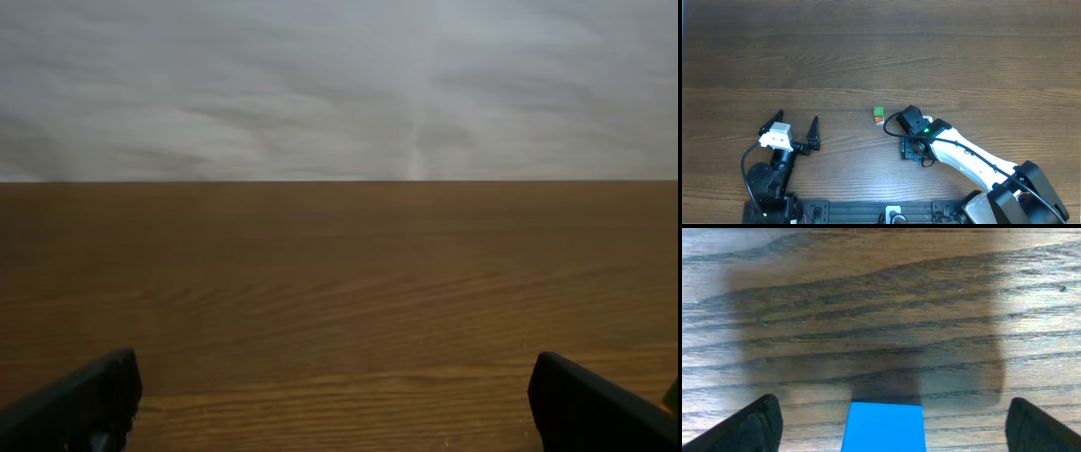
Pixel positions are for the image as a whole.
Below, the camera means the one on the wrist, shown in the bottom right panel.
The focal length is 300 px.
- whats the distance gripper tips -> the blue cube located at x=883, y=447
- 1.1 cm
